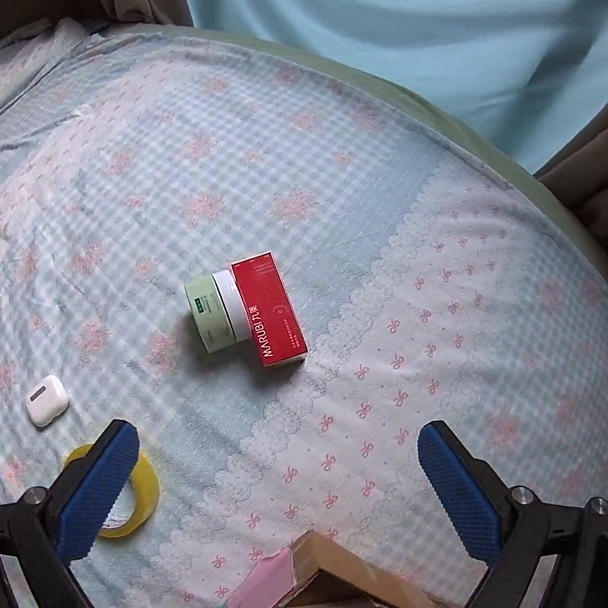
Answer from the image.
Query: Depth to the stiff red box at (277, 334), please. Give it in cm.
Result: The depth is 29.0 cm.
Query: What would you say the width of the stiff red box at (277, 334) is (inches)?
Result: 1.6 in or so.
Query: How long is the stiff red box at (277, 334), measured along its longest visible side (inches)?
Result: Looks like 4.1 in.
